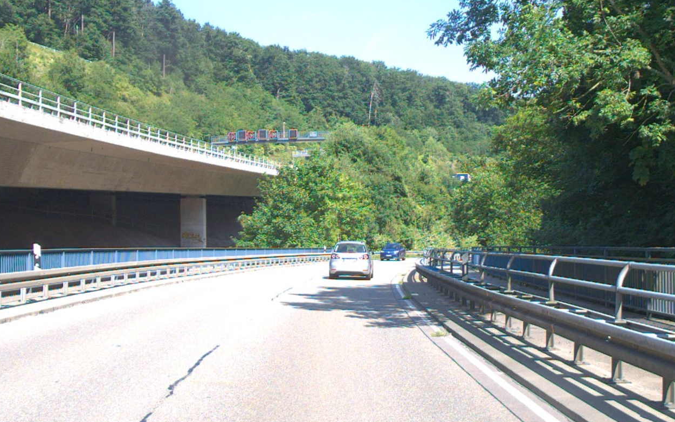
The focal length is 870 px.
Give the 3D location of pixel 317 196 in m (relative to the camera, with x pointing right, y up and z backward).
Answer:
(-1.71, 1.18, -74.79)

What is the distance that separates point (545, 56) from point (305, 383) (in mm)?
6078

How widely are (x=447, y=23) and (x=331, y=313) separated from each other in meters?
6.57

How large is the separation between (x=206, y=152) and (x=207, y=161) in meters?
0.84

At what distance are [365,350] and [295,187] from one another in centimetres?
5699

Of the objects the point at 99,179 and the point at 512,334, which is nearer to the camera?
the point at 512,334

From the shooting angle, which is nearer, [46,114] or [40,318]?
[40,318]

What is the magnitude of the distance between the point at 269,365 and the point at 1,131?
1383 inches

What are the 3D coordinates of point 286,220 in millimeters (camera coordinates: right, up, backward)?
(-3991, -709, -68071)

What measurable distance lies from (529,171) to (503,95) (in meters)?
21.0

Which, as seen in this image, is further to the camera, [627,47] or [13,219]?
[13,219]

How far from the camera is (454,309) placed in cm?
1949

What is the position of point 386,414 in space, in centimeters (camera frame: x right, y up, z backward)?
(44, -174, -777)

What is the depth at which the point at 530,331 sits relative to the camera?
13.0 metres

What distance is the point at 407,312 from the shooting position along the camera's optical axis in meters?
19.7

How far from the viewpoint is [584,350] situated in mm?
10353

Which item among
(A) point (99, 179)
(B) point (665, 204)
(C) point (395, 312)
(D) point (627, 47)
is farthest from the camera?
(A) point (99, 179)

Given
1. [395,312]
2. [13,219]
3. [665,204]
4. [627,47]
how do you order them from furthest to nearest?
1. [13,219]
2. [665,204]
3. [395,312]
4. [627,47]

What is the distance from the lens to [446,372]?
1048 cm

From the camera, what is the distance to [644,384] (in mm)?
9069

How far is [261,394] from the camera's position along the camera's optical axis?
852 centimetres

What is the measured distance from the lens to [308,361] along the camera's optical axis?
1103cm

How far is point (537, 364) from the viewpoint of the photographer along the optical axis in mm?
10674
